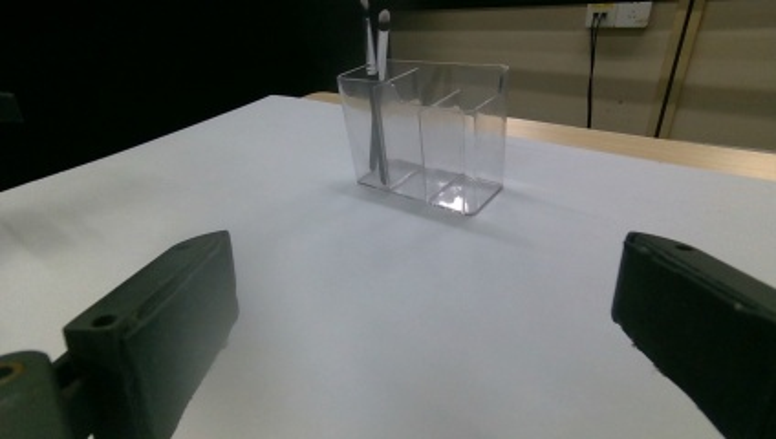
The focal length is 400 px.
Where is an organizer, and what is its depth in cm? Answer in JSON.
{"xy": [425, 138], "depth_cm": 29.6}
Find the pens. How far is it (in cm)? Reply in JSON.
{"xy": [376, 101], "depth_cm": 30.9}
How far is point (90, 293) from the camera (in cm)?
28.8
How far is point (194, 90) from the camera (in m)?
0.909
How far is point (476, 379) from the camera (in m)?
0.194
